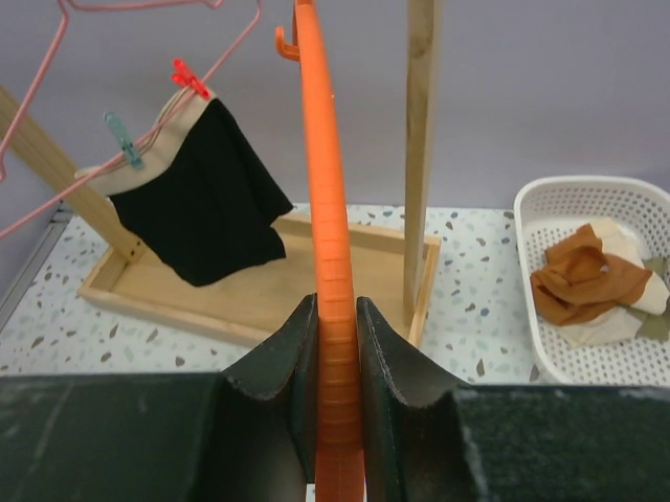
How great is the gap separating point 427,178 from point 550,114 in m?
0.32

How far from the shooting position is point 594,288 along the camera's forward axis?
566mm

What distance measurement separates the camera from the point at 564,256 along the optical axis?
0.61 meters

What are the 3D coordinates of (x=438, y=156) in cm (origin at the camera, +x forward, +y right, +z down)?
(67.3, 15.5, -16.5)

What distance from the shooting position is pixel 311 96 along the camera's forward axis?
0.474 feet

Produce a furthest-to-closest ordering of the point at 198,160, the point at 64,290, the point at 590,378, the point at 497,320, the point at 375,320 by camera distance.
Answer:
the point at 64,290, the point at 497,320, the point at 590,378, the point at 198,160, the point at 375,320

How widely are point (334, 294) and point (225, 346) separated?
58.6 centimetres

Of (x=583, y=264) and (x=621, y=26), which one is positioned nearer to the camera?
(x=621, y=26)

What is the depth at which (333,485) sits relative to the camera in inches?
4.23

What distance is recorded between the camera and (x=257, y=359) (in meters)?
0.09

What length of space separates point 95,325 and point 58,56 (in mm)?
429

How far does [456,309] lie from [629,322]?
238 mm

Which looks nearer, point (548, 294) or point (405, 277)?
point (405, 277)

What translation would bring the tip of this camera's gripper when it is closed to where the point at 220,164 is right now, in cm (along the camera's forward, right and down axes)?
(32.5, -14.0, -12.5)

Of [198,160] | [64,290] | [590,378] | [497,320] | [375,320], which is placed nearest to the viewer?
[375,320]

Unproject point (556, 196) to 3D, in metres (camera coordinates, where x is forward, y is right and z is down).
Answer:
(0.680, 0.354, -0.102)

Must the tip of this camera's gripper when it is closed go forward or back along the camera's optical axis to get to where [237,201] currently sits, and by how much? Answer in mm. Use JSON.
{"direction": "forward", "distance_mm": 360}

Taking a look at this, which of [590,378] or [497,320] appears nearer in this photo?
[590,378]

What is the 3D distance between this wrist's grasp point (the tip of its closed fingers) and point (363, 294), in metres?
0.53

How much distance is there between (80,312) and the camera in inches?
28.63

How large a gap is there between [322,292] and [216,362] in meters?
0.58

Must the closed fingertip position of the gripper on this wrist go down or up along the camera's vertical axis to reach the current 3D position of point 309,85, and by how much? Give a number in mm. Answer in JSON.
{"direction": "up", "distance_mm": 80}

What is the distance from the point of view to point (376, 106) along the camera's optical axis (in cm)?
60.2

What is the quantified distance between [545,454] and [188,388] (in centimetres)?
2.8

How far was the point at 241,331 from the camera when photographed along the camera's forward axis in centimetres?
61.5

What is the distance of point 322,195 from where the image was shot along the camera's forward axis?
0.13 metres

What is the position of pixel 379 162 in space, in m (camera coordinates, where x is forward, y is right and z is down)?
(0.697, 0.061, -0.160)
